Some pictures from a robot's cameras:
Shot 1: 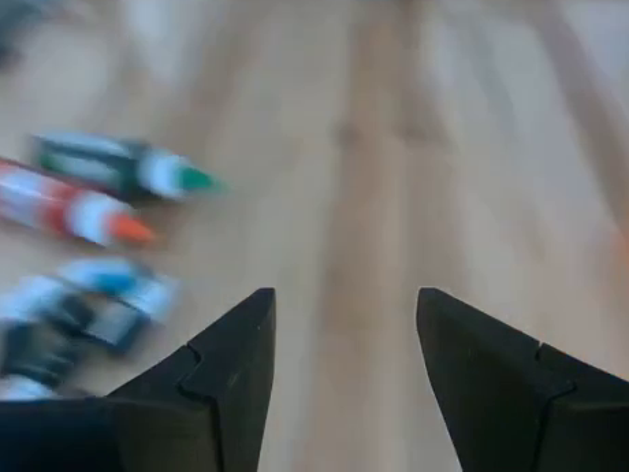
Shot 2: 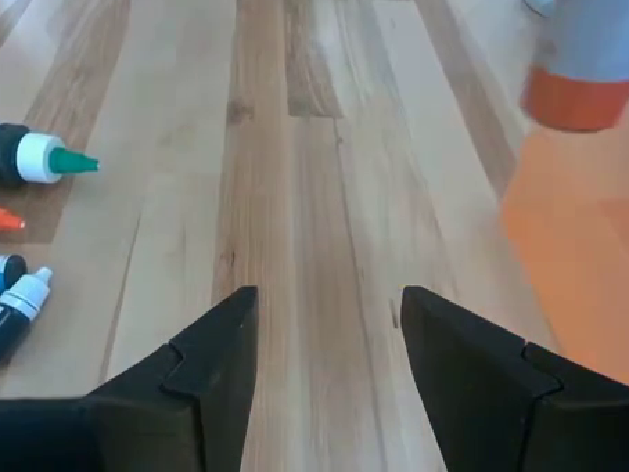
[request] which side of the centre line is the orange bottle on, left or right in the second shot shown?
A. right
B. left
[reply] A
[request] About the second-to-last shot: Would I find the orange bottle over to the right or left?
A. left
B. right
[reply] A
